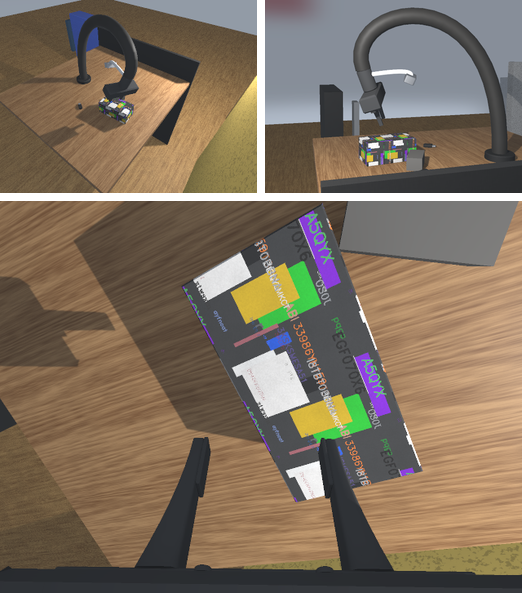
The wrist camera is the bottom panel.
> Give me the depth of the block @ x=428, y=230.
approximately 6.5in
> What is the direct line distance between the block @ x=428, y=230 and the box @ x=304, y=356?
approximately 3.6in
> How far into the scene is the spot at pixel x=153, y=530, counting from the camera?
approximately 14.0in
> Is the spot at pixel x=35, y=308 nearer to the camera than the box @ x=304, y=356, or the other way round?
the box @ x=304, y=356
> Please give distance of the spot at pixel x=35, y=308 from the spot at pixel x=22, y=293.
approximately 0.6in
